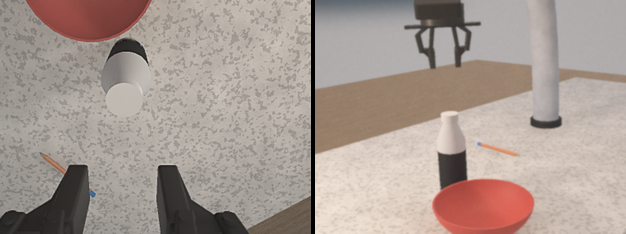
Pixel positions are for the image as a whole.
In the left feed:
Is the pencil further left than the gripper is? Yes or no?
yes
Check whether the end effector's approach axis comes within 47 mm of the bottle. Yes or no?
yes
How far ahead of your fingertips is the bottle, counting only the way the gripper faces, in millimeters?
108 mm
